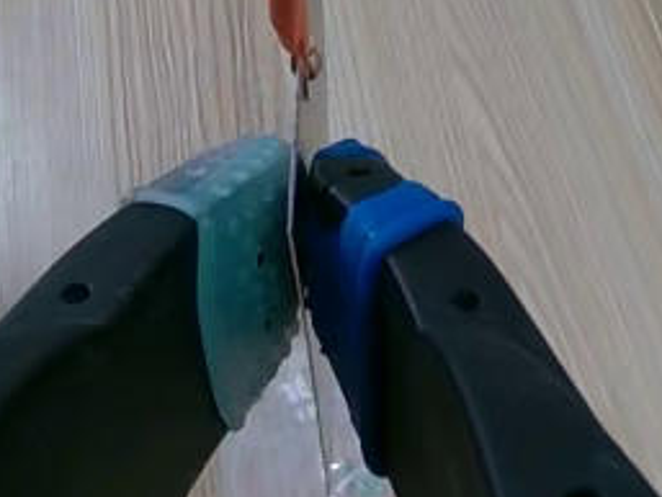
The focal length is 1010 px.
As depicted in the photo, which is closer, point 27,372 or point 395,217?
point 27,372

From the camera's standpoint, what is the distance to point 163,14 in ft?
1.563

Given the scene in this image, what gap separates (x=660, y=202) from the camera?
16.64 inches

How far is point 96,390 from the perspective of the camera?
0.086 metres

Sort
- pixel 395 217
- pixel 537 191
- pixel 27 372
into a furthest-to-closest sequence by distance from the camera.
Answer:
pixel 537 191 → pixel 395 217 → pixel 27 372

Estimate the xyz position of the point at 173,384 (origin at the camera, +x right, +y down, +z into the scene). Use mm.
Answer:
(-15, 13, 101)

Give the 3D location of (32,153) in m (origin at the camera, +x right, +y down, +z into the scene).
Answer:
(-0.130, -0.042, 0.449)

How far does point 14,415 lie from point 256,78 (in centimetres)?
39.3

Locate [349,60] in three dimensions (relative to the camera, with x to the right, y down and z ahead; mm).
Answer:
(8, -87, 461)

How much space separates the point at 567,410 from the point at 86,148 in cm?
39.8

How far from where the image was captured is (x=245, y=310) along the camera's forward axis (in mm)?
117

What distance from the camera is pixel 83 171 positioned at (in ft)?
1.456

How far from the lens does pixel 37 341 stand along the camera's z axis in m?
0.084

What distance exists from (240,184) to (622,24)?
391mm

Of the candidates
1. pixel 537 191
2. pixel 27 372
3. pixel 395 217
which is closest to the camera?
pixel 27 372

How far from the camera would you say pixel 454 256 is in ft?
0.318

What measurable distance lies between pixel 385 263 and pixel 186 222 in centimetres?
2.0

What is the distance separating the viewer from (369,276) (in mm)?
101

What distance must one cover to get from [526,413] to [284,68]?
39.9 cm

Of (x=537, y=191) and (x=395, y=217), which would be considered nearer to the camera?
(x=395, y=217)

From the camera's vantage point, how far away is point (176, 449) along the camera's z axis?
10.4 centimetres

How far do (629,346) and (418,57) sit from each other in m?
0.161
